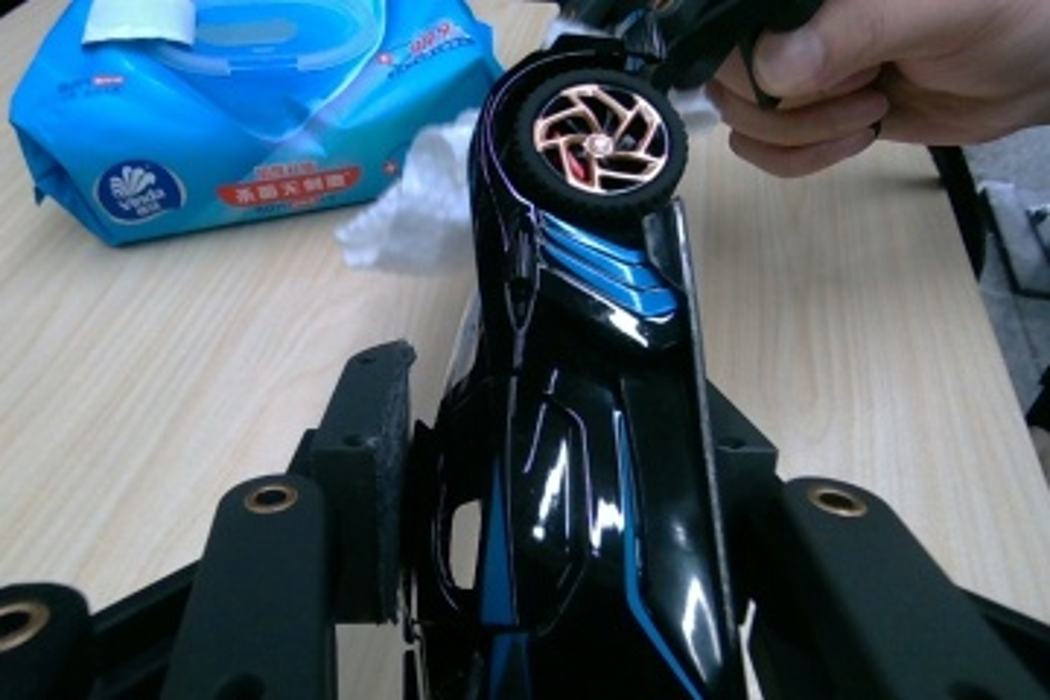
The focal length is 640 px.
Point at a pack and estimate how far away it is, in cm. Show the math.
Pixel: (237, 109)
Edges: (13, 122), (427, 122)
Size in pixels = 427 - 13 = 414 px
True size ≈ 16.3 cm
Distance from the camera = focal length · true size / size in pixels = 640 · 16.3 / 414 = 25.2 cm
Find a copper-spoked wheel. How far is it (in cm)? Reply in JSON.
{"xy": [599, 141], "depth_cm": 9.0}
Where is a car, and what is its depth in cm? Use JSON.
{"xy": [570, 424], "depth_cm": 7.6}
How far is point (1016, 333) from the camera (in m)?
1.051
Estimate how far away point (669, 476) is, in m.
0.071
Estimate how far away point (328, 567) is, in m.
0.061
